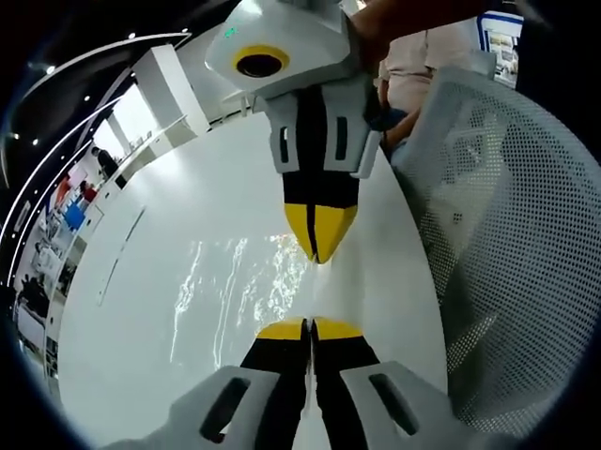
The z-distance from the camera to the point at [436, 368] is 9.7 centimetres.
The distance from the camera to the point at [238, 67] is 6.5 centimetres.
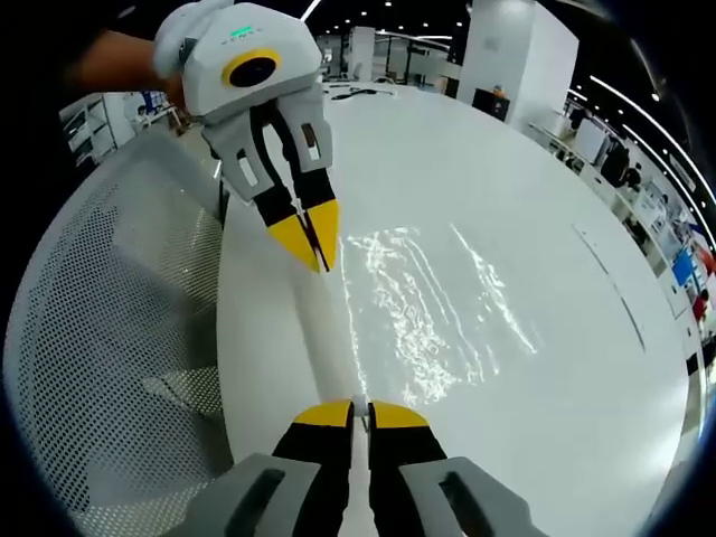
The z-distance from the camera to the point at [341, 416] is 8.7 centimetres.
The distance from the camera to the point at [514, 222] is 28.1 centimetres.
